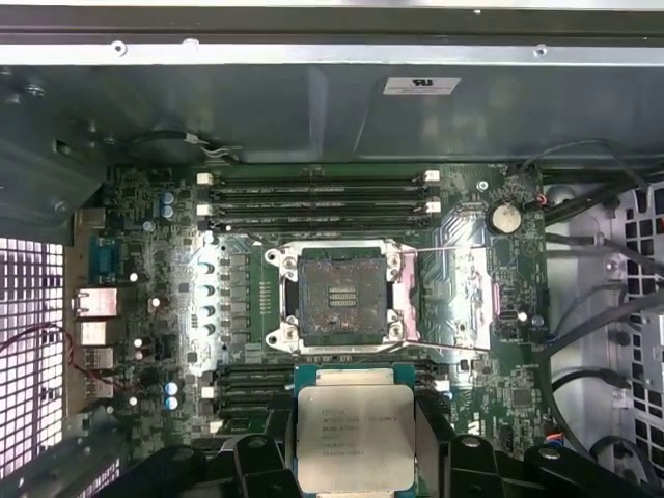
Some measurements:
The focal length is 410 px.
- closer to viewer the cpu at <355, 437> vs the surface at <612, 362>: The cpu at <355, 437>
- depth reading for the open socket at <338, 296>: 10.8 in
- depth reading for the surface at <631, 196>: 11.3 in
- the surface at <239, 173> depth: 11.0 in
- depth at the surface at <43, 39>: 5.1 in
